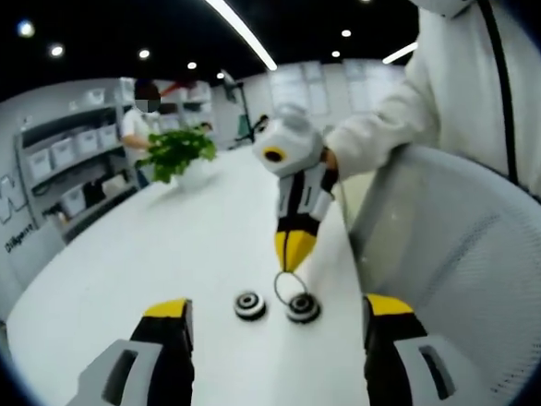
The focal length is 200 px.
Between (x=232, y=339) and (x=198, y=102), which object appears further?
(x=198, y=102)

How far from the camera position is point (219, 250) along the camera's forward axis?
15.03 inches

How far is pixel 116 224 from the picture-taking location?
2.106ft

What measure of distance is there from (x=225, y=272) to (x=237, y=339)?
0.441 feet

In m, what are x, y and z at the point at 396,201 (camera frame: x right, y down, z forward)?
(0.189, -0.003, 0.251)

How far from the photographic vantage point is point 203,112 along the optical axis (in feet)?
13.400

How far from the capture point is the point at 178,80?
335.9 cm

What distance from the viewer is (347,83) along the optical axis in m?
4.195

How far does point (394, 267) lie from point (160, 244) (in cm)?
50.2

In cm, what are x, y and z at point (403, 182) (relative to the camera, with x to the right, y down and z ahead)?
(19.6, -3.2, 23.9)

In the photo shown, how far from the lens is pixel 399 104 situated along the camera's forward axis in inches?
9.41

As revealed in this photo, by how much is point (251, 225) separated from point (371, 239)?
26.4cm

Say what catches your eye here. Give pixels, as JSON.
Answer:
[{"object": "ceiling strips", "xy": [233, 25]}]

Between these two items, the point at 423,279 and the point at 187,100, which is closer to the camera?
the point at 423,279

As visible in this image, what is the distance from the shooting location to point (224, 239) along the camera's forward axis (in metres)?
0.416

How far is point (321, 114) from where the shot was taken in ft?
15.277

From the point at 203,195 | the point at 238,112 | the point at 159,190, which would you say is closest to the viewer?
the point at 203,195

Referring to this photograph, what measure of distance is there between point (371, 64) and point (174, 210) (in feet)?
19.199
